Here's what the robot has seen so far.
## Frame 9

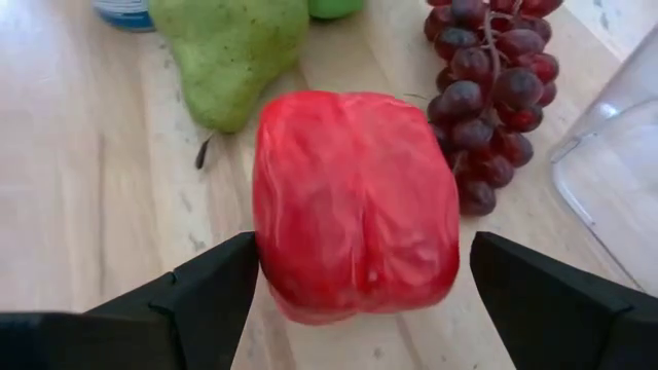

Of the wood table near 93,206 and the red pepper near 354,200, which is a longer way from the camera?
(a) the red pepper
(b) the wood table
(b) the wood table
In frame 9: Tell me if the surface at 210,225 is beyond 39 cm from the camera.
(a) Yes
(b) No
(b) No
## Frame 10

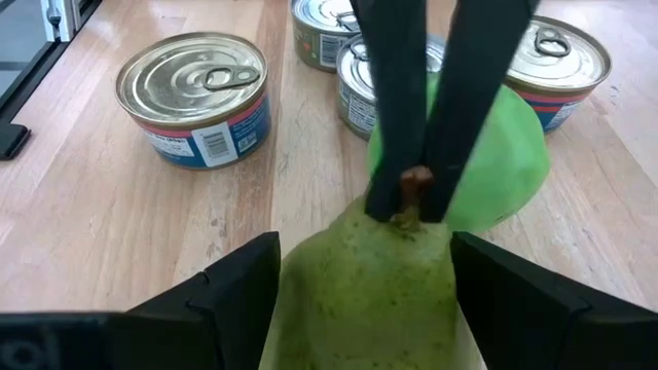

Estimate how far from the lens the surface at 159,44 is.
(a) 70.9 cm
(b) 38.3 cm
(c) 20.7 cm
(c) 20.7 cm
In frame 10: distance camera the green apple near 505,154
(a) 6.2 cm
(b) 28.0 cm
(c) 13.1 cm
(c) 13.1 cm
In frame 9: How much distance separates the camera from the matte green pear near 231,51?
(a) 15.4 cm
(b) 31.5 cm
(a) 15.4 cm
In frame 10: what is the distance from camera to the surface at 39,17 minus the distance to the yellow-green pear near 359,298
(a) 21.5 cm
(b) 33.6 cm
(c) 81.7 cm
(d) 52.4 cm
(a) 21.5 cm
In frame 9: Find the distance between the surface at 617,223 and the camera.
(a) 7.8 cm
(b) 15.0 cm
(b) 15.0 cm
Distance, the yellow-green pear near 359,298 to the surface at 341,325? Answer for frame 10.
0.9 cm
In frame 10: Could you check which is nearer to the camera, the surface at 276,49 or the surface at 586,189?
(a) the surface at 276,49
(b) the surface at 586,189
(b) the surface at 586,189
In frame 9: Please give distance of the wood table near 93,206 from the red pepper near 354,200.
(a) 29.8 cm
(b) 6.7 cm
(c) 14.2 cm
(c) 14.2 cm
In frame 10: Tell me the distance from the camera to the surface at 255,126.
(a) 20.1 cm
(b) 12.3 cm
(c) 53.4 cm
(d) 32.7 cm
(a) 20.1 cm
